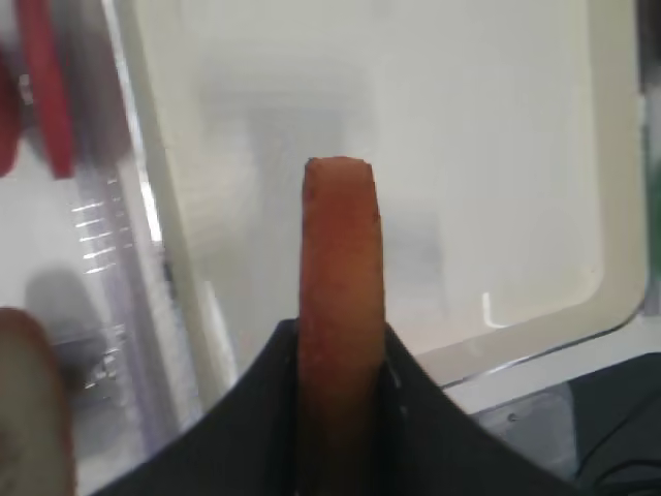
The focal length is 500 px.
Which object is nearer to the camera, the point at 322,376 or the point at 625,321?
the point at 322,376

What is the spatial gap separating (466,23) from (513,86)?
0.138 feet

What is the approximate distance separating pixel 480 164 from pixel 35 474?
0.782 ft

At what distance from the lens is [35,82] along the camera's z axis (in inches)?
6.13

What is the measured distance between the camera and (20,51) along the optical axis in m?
0.214

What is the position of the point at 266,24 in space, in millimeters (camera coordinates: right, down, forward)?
(-30, -94, 239)

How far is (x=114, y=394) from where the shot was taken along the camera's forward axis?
24.0 centimetres

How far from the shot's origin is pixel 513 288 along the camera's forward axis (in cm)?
28.8

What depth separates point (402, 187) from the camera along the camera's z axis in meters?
0.265

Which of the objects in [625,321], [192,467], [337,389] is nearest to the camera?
[192,467]

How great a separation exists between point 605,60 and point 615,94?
1.9cm

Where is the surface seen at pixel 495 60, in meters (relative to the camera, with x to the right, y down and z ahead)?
(0.086, -0.086, 0.268)

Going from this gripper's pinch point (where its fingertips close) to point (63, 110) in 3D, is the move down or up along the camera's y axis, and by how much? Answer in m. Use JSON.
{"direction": "up", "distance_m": 0.064}

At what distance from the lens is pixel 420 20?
0.256m

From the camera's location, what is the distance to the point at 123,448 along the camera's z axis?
24.5 cm

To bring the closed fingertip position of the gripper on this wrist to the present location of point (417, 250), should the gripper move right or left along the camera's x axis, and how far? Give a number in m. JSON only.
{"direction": "right", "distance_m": 0.045}

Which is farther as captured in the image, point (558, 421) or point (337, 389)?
point (558, 421)

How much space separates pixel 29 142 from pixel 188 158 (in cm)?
6.7

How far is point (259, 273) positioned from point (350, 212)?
16.6cm

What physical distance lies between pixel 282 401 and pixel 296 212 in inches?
6.86

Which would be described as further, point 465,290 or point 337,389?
point 465,290

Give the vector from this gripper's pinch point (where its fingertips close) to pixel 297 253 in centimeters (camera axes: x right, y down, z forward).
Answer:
(-1.8, -1.3, 13.5)

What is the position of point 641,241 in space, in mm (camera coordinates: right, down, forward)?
(170, 9, 279)

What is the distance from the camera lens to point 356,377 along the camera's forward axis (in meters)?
0.086

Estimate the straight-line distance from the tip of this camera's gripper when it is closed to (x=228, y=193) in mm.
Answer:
140

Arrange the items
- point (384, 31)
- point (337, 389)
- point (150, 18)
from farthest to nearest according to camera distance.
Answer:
point (384, 31)
point (150, 18)
point (337, 389)

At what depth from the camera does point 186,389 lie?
24.8 centimetres
